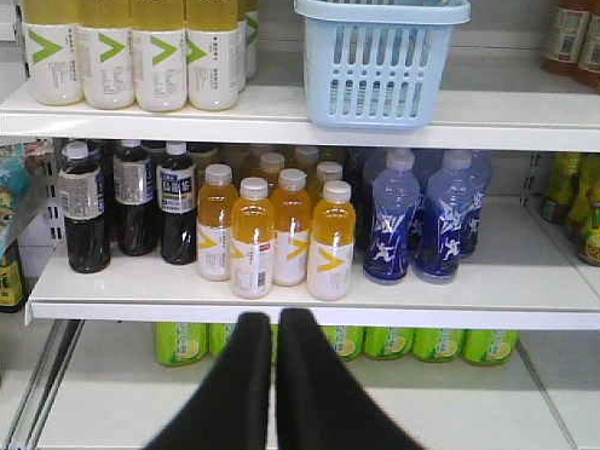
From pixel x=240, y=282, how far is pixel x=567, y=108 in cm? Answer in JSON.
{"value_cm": 52.5}
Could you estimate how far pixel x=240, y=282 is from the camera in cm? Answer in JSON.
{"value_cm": 88.6}
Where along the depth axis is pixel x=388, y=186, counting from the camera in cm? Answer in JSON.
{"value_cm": 89.1}
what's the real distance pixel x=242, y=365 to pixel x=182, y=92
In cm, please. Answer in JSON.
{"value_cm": 68.9}
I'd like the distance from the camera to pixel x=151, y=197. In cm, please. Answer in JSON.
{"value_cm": 94.5}
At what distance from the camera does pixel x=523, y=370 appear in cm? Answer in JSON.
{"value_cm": 118.3}
